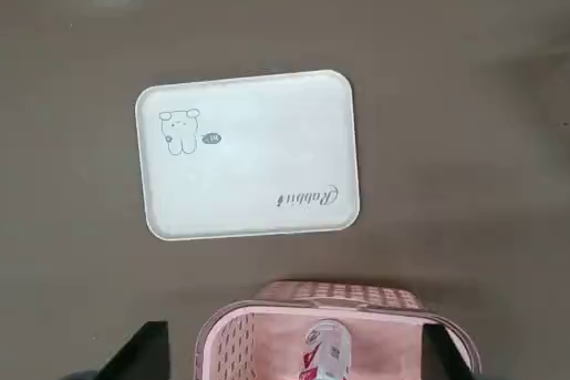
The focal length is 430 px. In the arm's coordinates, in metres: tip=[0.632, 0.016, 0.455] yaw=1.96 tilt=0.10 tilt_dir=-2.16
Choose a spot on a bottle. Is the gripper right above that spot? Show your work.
Bottle: pixel (327, 343)
Where the gripper would land: (338, 212)
Error right in the picture ≈ -0.013 m
Error up in the picture ≈ -0.155 m
Picture right, in the arm's axes = (cos(yaw), sin(yaw)) = (cos(1.96), sin(1.96)) = (-0.379, 0.925)
Picture up, in the arm's axes = (-sin(yaw), cos(yaw)) = (-0.925, -0.379)
Move = error right × picture right + error up × picture up = -0.013 × (-0.379, 0.925) + (-0.155) × (-0.925, -0.379) = (0.148, 0.047) m
Goal = tip + move = (0.632, 0.016) + (0.148, 0.047) = (0.780, 0.063) m
Distance to move = √(0.148² + 0.047²) = 0.155 m
Lined up (within 0.02 m)? 0.155 ≥ 0.02, so no
